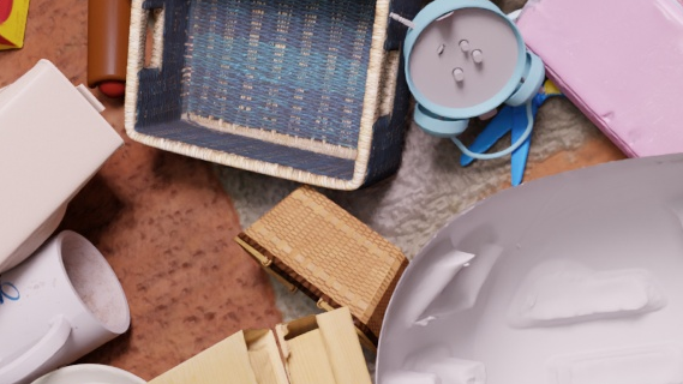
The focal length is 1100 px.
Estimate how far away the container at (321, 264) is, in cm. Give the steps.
Endpoints: (239, 233), (380, 330)
Actual span ≈ 11.4 cm
Span in the image = √((380 − 239)² + (330 − 233)²) = 171 px
Depth = focal length × actual span / span in the image = 1100 × 11.4 / 171 = 73.3 cm
